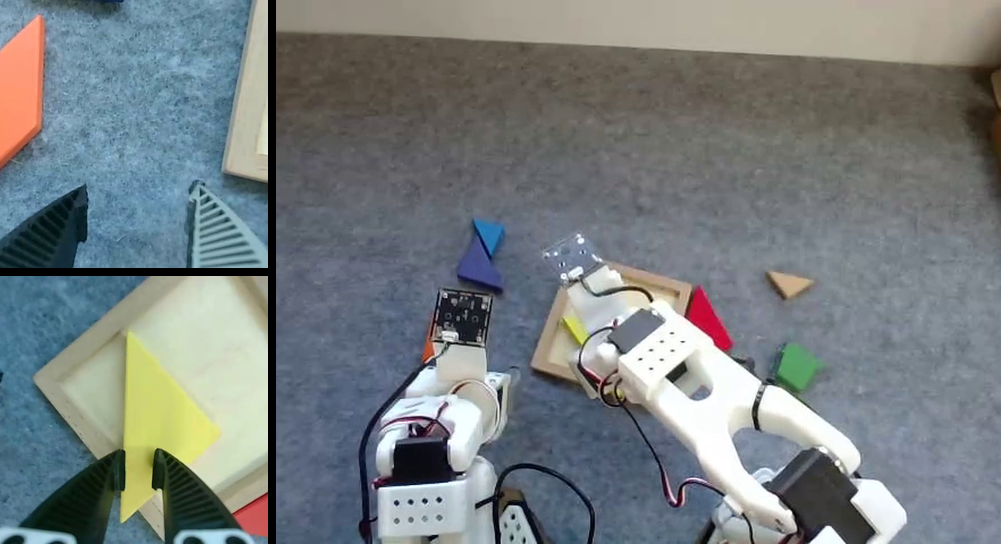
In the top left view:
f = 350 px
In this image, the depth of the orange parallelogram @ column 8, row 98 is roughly 137 millimetres.
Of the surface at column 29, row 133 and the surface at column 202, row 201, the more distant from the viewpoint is the surface at column 29, row 133.
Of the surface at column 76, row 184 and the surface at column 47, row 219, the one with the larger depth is the surface at column 76, row 184.
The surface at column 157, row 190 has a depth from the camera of 136 millimetres.
